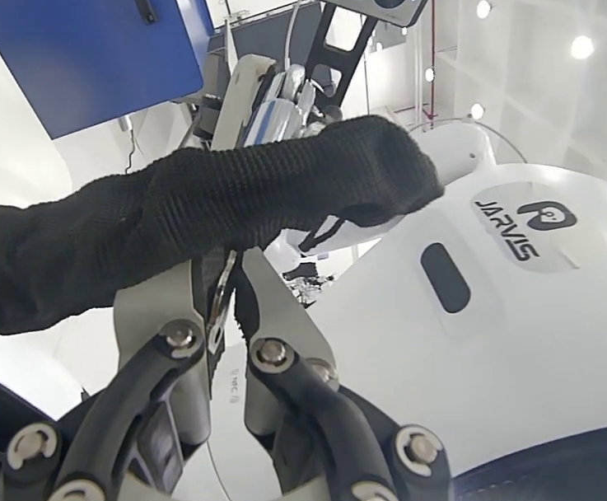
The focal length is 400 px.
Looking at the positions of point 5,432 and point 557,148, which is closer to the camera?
point 5,432

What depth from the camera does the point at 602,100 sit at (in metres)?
4.570

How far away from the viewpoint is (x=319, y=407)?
0.080 meters

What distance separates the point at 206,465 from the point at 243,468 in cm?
4.0

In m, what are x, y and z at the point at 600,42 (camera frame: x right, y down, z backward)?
(3.045, -2.131, -4.385)

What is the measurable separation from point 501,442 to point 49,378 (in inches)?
32.15

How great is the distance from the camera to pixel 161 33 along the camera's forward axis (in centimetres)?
64.6

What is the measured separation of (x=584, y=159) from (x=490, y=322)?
570.0 centimetres

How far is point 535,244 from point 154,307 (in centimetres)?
26.9

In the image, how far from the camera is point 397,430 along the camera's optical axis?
0.080 metres

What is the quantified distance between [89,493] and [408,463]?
2.15 inches

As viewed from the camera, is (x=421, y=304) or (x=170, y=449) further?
(x=421, y=304)

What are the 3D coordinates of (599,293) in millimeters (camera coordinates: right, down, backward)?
(176, 26, -260)

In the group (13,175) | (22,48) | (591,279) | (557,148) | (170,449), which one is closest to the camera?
(170,449)

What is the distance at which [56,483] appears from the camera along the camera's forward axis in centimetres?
5.7

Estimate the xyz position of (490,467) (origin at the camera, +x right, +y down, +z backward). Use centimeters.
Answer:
(12.0, 13.9, -27.0)

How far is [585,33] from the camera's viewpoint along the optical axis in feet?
14.741

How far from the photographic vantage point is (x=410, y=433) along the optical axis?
0.079 m

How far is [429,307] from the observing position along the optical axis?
0.321m

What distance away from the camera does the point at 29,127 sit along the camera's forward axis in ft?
1.533

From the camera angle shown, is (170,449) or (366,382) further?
(366,382)

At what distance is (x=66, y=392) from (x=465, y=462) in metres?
0.815

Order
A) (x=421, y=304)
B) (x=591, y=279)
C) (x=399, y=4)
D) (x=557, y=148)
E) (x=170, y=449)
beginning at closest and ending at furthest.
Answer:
(x=170, y=449), (x=399, y=4), (x=591, y=279), (x=421, y=304), (x=557, y=148)
